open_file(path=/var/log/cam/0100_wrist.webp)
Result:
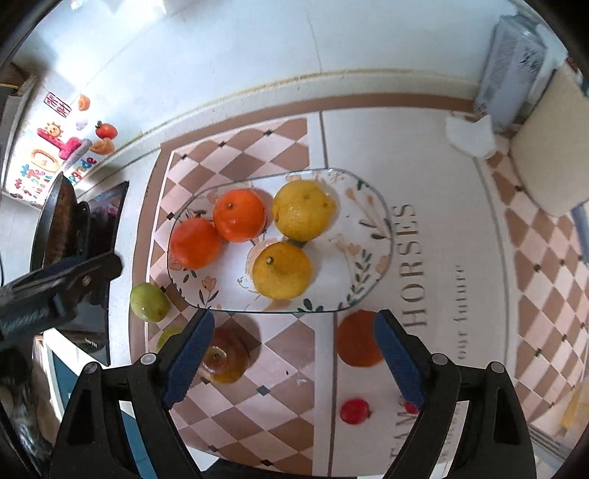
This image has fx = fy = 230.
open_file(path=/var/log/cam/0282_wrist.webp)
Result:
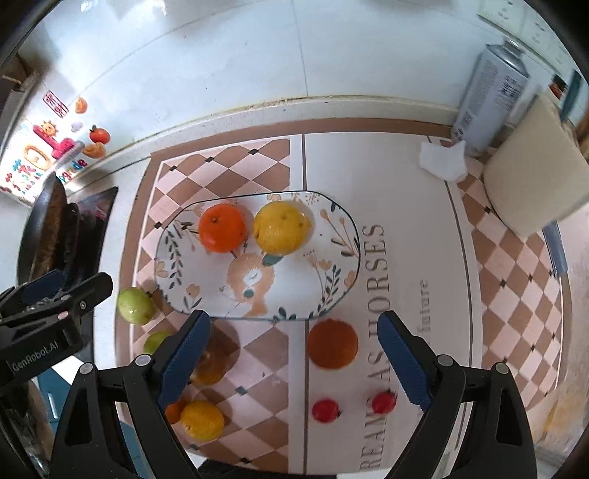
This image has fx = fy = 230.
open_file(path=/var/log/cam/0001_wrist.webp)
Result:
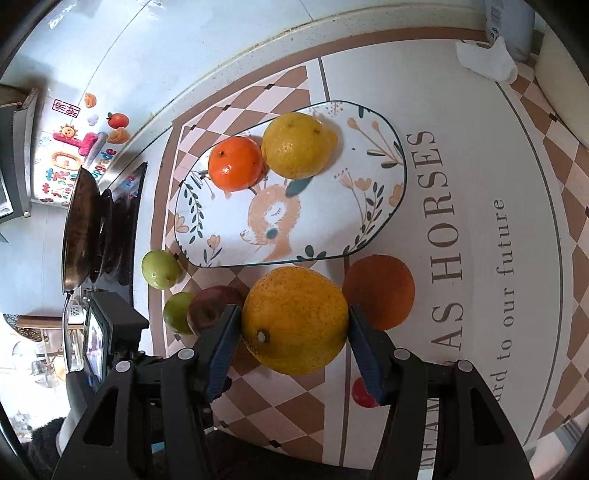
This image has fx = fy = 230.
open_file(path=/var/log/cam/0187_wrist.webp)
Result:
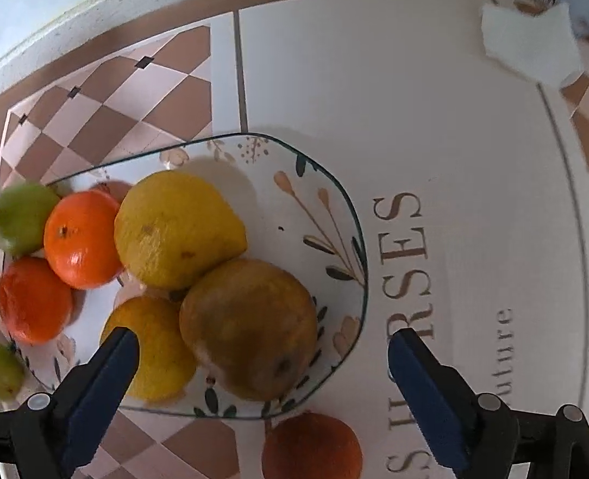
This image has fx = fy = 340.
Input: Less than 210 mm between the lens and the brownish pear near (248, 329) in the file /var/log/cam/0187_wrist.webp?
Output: yes
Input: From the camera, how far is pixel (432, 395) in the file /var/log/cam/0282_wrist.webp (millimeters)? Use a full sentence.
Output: From the lens, pixel (432, 395) in the file /var/log/cam/0282_wrist.webp is about 54 mm away.
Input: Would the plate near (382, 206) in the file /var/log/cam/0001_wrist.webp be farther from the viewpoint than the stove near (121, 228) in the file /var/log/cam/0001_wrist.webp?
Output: no
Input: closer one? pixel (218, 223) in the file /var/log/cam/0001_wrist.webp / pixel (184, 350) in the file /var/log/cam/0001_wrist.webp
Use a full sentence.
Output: Of pixel (218, 223) in the file /var/log/cam/0001_wrist.webp and pixel (184, 350) in the file /var/log/cam/0001_wrist.webp, nearest the camera position is pixel (184, 350) in the file /var/log/cam/0001_wrist.webp.
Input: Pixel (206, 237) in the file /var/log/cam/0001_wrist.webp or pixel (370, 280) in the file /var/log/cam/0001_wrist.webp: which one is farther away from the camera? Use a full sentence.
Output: Of pixel (206, 237) in the file /var/log/cam/0001_wrist.webp and pixel (370, 280) in the file /var/log/cam/0001_wrist.webp, the one farther from the camera is pixel (206, 237) in the file /var/log/cam/0001_wrist.webp.
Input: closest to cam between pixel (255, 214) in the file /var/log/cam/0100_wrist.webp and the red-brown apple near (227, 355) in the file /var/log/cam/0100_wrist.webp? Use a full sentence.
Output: Of the two, pixel (255, 214) in the file /var/log/cam/0100_wrist.webp and the red-brown apple near (227, 355) in the file /var/log/cam/0100_wrist.webp, the one nearest the camera is the red-brown apple near (227, 355) in the file /var/log/cam/0100_wrist.webp.
